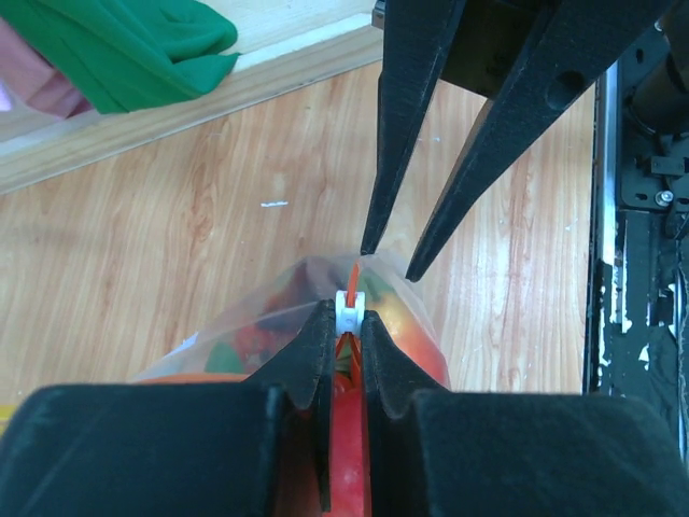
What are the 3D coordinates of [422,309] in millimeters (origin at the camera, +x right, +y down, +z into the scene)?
(63, 42, 370)

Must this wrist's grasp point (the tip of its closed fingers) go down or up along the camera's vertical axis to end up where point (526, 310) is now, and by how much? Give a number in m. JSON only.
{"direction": "down", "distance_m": 0.024}

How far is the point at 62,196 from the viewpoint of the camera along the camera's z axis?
0.43 meters

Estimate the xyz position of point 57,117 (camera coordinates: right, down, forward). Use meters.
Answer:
(-0.273, -0.134, 0.386)

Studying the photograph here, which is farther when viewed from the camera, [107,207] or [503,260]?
[107,207]

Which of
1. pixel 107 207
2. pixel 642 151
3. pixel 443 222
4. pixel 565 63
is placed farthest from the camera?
pixel 107 207

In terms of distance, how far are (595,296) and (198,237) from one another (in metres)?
0.37

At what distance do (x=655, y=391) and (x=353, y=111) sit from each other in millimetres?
367

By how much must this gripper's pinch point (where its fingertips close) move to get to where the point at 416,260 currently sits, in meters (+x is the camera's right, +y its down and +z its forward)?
(0.025, -0.019, 0.005)

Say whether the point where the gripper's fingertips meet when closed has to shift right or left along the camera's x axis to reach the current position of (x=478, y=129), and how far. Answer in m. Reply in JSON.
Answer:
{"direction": "right", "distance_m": 0.038}

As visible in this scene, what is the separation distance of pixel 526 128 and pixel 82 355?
16.84 inches

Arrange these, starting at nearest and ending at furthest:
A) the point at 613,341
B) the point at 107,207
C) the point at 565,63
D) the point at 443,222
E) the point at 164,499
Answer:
the point at 164,499 → the point at 565,63 → the point at 443,222 → the point at 613,341 → the point at 107,207

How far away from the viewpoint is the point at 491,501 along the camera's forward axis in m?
0.03

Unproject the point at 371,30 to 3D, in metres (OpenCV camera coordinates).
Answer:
(0.020, -0.217, 0.391)

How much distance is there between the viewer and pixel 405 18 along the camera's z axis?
0.10 metres

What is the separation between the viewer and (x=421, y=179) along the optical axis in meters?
0.40

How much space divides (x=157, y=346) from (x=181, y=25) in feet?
1.05

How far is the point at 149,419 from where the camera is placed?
0.03m

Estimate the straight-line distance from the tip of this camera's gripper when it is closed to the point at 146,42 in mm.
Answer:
265

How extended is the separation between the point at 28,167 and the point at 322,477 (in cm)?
48.8

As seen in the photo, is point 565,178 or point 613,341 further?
point 565,178

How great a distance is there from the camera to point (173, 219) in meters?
0.41

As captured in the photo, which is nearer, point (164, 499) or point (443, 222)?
point (164, 499)

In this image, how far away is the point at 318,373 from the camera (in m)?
0.09

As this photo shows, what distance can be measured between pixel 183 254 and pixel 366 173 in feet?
0.63

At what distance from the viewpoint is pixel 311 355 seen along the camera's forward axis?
0.311ft

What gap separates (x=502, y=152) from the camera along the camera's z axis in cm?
12.0
